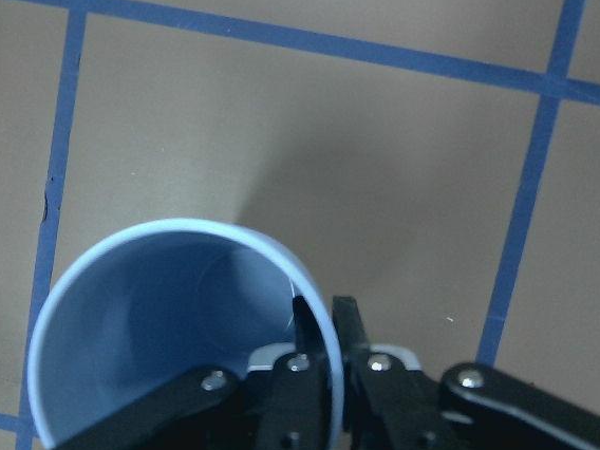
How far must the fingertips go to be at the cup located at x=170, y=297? ~8.6 centimetres.
